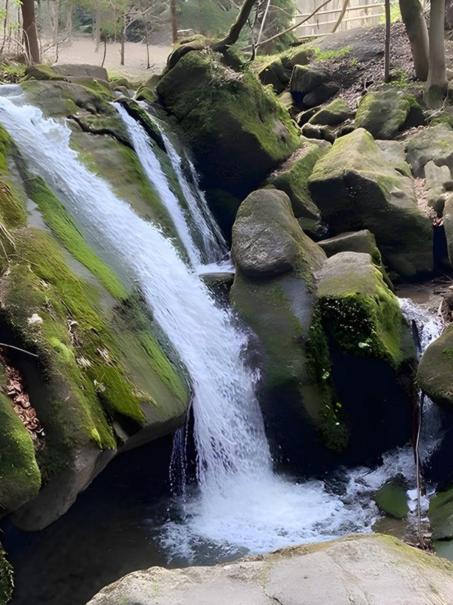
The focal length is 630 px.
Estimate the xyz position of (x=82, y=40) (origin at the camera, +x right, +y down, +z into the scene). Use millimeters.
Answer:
(-7164, -12997, 30933)

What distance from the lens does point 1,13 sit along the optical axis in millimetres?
13924

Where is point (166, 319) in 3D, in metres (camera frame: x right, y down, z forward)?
(-0.68, 0.19, 7.05)

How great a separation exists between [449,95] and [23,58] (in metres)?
10.4

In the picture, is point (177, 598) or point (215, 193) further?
point (215, 193)

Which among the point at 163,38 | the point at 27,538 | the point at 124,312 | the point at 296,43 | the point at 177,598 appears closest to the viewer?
the point at 177,598

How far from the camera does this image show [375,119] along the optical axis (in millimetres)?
13466

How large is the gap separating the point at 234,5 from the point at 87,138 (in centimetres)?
1745

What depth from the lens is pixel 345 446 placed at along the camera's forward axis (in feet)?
23.4

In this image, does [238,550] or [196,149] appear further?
[196,149]

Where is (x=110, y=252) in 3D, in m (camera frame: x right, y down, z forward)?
(-1.35, -0.58, 7.19)

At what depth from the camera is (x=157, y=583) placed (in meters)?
3.32

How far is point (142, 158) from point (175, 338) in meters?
3.71

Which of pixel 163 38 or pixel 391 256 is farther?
pixel 163 38

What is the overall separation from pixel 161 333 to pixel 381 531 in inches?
116

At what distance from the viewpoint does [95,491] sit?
6.27 metres

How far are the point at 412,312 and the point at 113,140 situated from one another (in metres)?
4.87

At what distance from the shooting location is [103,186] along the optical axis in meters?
8.27

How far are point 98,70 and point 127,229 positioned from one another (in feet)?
19.1

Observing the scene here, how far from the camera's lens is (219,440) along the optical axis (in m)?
6.74

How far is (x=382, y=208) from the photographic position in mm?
9829

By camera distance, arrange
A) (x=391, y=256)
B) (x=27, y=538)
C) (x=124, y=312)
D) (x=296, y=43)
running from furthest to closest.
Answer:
(x=296, y=43)
(x=391, y=256)
(x=124, y=312)
(x=27, y=538)

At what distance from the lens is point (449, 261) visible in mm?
9959
